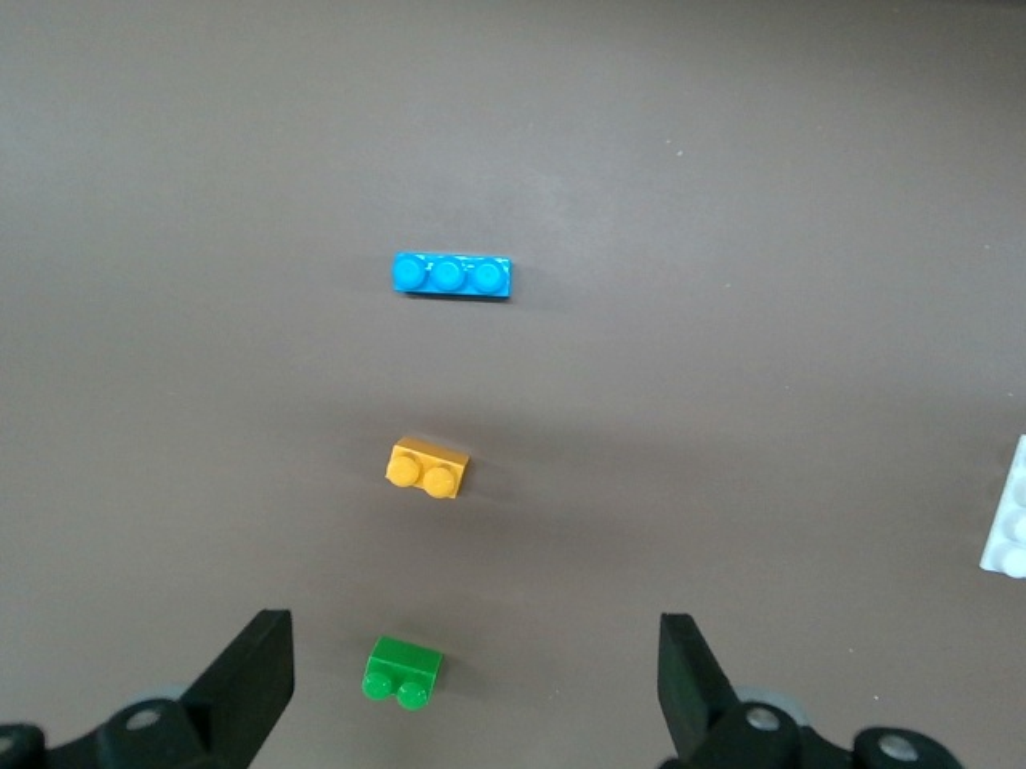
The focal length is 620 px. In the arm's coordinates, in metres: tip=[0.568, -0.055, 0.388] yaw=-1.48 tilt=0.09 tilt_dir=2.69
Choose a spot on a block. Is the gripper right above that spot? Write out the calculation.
Block: pixel (425, 465)
Where the gripper would land: (527, 387)
Offset right in the picture ~ -0.086 m
Offset up in the picture ~ -0.058 m
Picture right, in the arm's axes = (cos(yaw), sin(yaw)) = (cos(-1.48), sin(-1.48)) = (0.091, -0.996)
Picture up, in the arm's axes = (-sin(yaw), cos(yaw)) = (0.996, 0.091)
Move = offset right * picture right + offset up * picture up = -0.086 * (0.091, -0.996) + (-0.058) * (0.996, 0.091) = (-0.066, 0.080) m
New position = tip + move = (0.568, -0.055) + (-0.066, 0.080) = (0.502, 0.025) m
Distance to move = sqrt((-0.066)**2 + 0.080**2) = 0.104 m
Lined up (within 0.02 m)? 0.104 >= 0.02, so no
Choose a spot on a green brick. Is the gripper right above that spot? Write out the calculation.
Green brick: pixel (401, 668)
Where the gripper would land: (527, 387)
Offset right in the picture ~ -0.116 m
Offset up in the picture ~ -0.248 m
Picture right, in the arm's axes = (cos(yaw), sin(yaw)) = (cos(-1.48), sin(-1.48)) = (0.091, -0.996)
Picture up, in the arm's axes = (-sin(yaw), cos(yaw)) = (0.996, 0.091)
Move = offset right * picture right + offset up * picture up = -0.116 * (0.091, -0.996) + (-0.248) * (0.996, 0.091) = (-0.258, 0.093) m
New position = tip + move = (0.568, -0.055) + (-0.258, 0.093) = (0.310, 0.038) m
Distance to move = sqrt((-0.258)**2 + 0.093**2) = 0.274 m
Lined up (within 0.02 m)? 0.274 >= 0.02, so no
